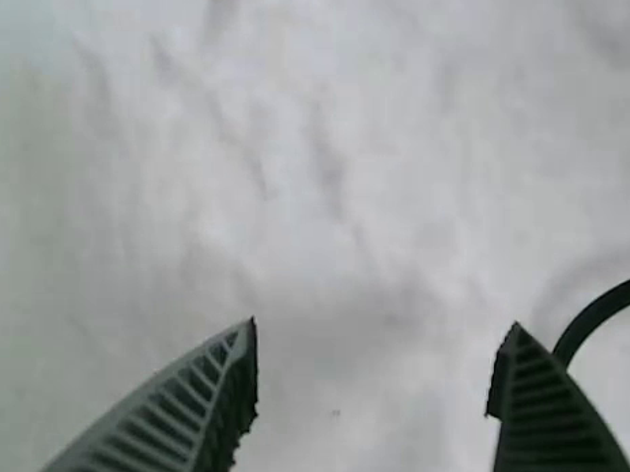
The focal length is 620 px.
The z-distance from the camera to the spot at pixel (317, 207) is 14cm.
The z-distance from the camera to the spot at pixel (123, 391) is 15cm.
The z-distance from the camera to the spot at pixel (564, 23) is 13cm.
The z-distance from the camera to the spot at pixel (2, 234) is 15cm.
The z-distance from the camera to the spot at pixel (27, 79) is 15cm.
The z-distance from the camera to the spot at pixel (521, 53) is 13cm.
